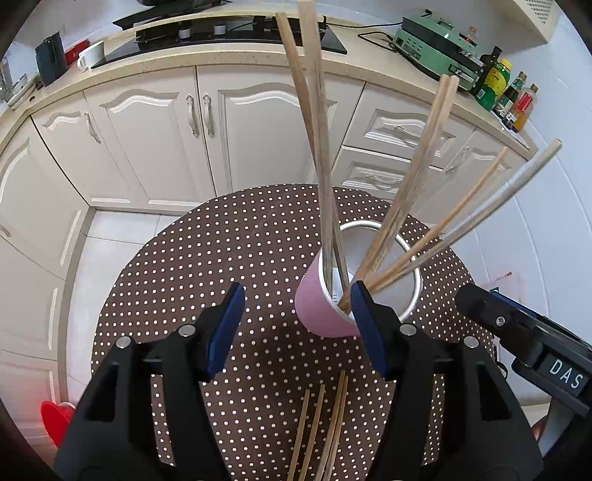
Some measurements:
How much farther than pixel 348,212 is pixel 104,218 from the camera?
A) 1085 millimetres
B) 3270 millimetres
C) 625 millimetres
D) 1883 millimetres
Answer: C)
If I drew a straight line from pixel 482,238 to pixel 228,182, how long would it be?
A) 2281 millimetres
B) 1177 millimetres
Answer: B)
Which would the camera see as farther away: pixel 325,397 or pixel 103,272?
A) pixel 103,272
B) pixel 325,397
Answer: A)
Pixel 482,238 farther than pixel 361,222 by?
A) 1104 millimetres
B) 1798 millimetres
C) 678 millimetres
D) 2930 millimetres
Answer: C)
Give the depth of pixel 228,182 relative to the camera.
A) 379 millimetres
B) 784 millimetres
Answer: B)
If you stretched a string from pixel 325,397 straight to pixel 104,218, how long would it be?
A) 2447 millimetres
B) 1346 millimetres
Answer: B)
